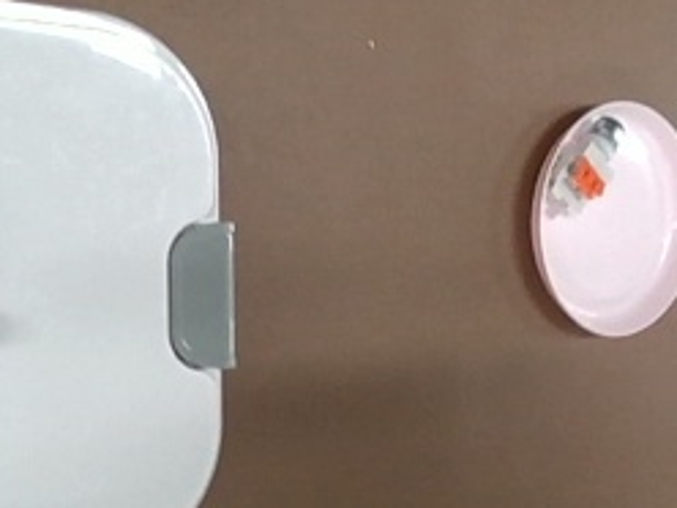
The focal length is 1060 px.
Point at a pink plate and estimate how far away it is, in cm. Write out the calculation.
Pixel: (618, 249)
Opposite edges: (615, 102), (615, 334)
Apparent size = 334 - 102 = 232 px
True size ~ 18.3 cm
Distance from the camera = focal length * true size / apparent size = 1060 * 18.3 / 232 = 83.6 cm
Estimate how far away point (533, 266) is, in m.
0.80
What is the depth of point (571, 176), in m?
0.79
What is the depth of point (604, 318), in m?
0.83
